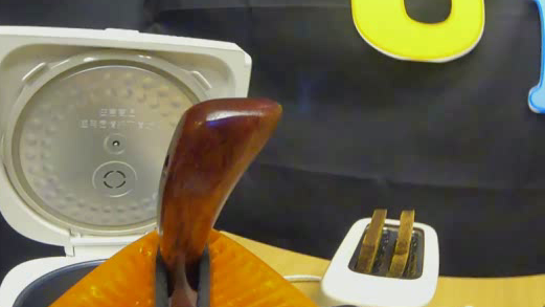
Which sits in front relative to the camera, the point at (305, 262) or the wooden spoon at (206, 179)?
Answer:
wooden spoon at (206, 179)
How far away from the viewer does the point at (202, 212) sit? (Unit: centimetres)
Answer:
10.1
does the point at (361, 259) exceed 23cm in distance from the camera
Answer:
Yes
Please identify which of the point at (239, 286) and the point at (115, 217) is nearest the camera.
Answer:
point at (239, 286)
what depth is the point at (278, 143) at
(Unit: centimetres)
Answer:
79.3
